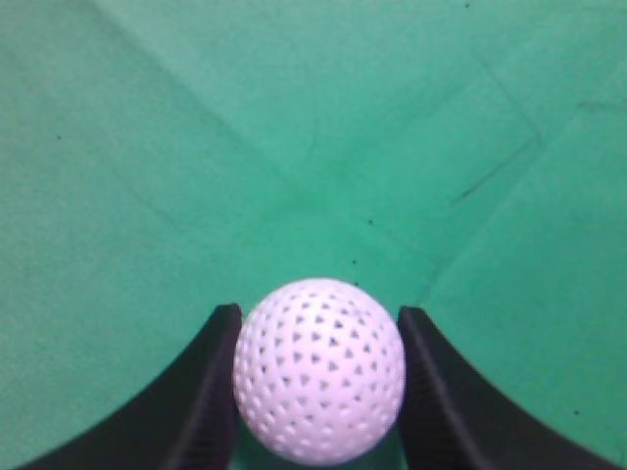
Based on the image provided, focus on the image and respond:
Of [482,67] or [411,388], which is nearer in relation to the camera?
[411,388]

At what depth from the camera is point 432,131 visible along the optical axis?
14.1 centimetres

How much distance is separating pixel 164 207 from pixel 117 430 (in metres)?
0.072

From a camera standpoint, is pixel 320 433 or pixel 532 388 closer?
pixel 320 433

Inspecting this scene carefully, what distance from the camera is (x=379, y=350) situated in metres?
0.098

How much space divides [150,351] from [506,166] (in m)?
0.113

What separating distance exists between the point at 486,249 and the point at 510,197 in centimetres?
1.7

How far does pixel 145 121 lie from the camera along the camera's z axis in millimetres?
131

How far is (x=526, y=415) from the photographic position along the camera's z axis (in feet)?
0.247

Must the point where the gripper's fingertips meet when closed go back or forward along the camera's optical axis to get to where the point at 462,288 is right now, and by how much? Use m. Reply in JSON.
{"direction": "forward", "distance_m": 0.019}

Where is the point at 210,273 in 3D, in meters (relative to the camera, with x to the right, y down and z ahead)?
(-0.028, 0.015, 0.131)

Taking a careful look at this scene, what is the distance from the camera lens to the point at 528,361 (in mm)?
140

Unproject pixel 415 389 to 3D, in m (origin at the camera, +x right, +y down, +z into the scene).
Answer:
(0.020, 0.033, 0.094)

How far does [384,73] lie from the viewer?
14.0 centimetres

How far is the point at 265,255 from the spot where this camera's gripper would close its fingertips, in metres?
0.029

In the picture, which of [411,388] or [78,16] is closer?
[411,388]

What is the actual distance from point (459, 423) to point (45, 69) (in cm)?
12.9

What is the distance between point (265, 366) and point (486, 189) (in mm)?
85

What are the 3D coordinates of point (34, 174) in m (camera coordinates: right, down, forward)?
(-0.073, -0.011, 0.127)

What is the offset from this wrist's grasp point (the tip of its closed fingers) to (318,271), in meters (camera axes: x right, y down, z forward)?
(-0.001, -0.017, 0.014)

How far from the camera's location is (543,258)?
0.466ft

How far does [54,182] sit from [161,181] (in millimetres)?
27

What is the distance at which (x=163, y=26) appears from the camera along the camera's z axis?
133 mm

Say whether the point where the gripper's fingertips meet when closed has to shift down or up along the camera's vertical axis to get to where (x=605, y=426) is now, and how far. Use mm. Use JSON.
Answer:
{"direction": "down", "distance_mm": 29}

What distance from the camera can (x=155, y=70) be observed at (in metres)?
0.132
